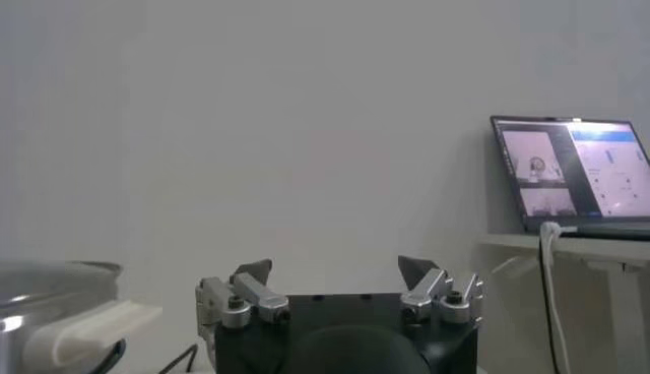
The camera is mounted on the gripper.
Determine whether the point at (549, 272) or the point at (311, 90) is closer to the camera.
Options: the point at (549, 272) | the point at (311, 90)
the point at (549, 272)
What's the spatial distance between the point at (120, 143) and the point at (551, 225)?
Options: 172.9 centimeters | 270.2 centimeters | 70.7 centimeters | 110.6 centimeters
70.7 centimeters
Guess how far the point at (120, 143) is from the lens.
Options: 57.1 centimeters | 109.5 centimeters
57.1 centimeters
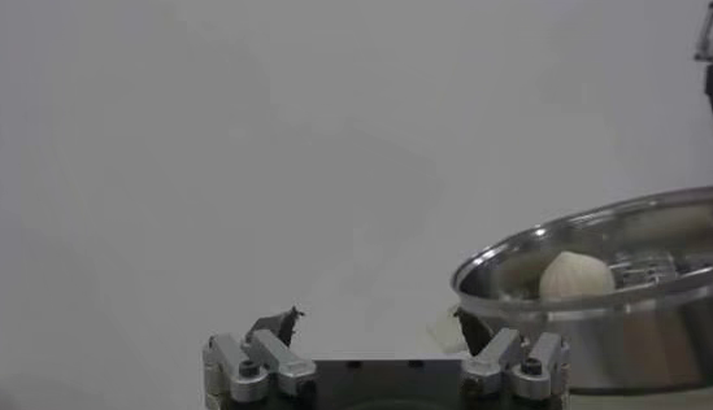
What's the spatial distance between the point at (152, 239) and the point at (230, 184)?
Options: 49.6 centimeters | 7.0 centimeters | 25.9 centimeters | 13.5 centimeters
13.5 centimeters
Guess how far the point at (281, 132) is from the lens.
Options: 63.6 centimeters | 110.1 centimeters
63.6 centimeters
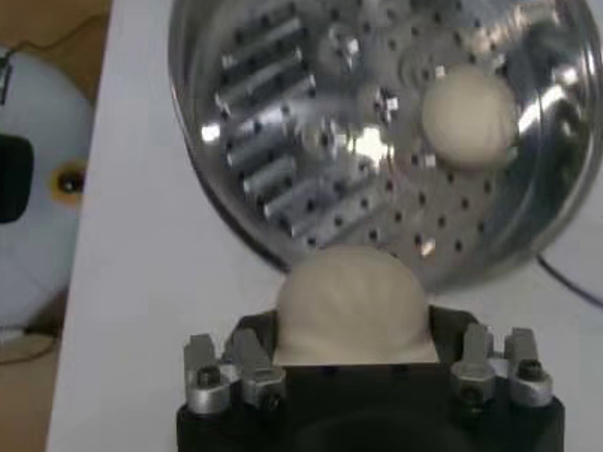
What's the spatial distance between the point at (274, 124) and the point at (473, 255)?
Options: 18.0 centimeters | 10.0 centimeters | 32.2 centimeters
18.0 centimeters
Guess how far the point at (208, 115) is from the lens.
Options: 170.1 centimeters | 61.3 centimeters | 102.1 centimeters | 36.8 centimeters
36.8 centimeters
